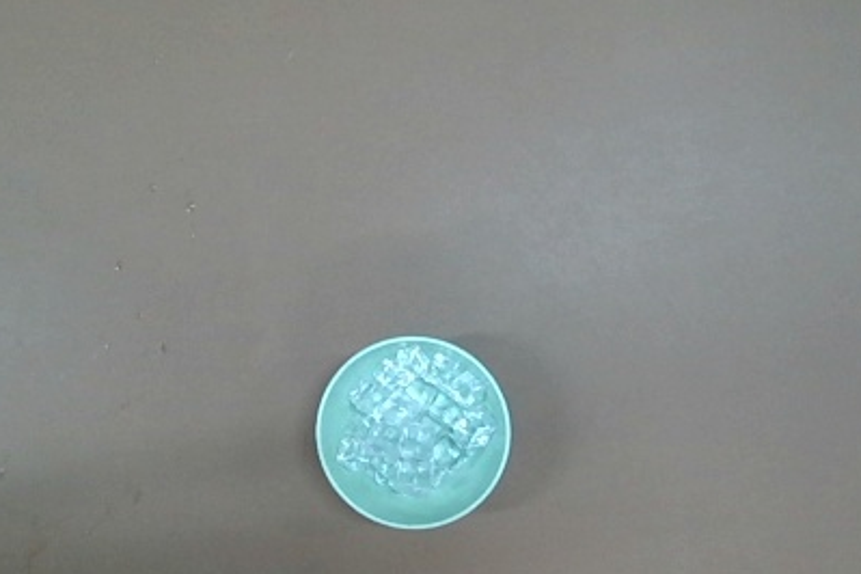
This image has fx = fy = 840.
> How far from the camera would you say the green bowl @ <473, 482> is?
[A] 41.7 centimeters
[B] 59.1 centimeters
B
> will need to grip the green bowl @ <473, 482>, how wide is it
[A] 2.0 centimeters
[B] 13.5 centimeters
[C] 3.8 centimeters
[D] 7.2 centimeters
B
